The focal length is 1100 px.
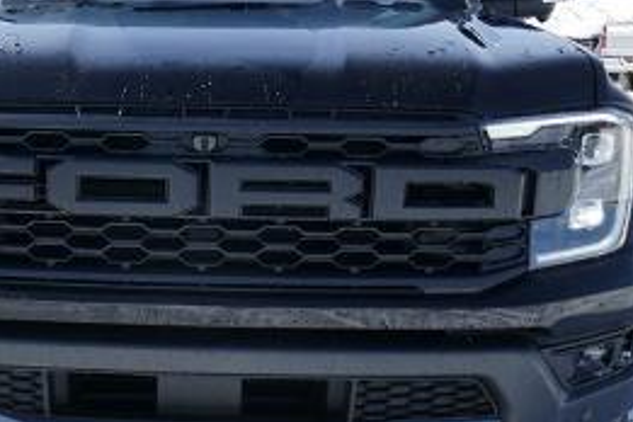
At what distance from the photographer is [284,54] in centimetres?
231

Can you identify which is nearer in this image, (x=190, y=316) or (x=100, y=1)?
(x=190, y=316)

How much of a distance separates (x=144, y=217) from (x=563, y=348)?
889 mm

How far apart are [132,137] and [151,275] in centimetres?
27

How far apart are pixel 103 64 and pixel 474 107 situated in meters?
0.74

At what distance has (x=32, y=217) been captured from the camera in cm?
214

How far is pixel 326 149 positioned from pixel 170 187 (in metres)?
0.31

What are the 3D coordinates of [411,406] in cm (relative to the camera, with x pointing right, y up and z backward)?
(19, -39, -225)

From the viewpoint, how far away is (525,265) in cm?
229

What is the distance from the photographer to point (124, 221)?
2156mm

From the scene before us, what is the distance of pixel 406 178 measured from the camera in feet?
7.14

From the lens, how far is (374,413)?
2.23 m

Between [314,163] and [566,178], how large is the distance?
53 centimetres

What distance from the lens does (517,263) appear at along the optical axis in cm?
228

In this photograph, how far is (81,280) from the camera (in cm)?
213

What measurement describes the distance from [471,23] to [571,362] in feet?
3.45

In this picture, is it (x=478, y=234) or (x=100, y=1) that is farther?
(x=100, y=1)

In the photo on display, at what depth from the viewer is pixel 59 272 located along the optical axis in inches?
84.0

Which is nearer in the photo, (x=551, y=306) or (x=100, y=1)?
(x=551, y=306)

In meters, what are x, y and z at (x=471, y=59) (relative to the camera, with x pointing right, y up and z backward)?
(0.32, 0.31, -2.37)

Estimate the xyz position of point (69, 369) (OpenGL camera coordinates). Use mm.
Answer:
(-477, -307, -2089)
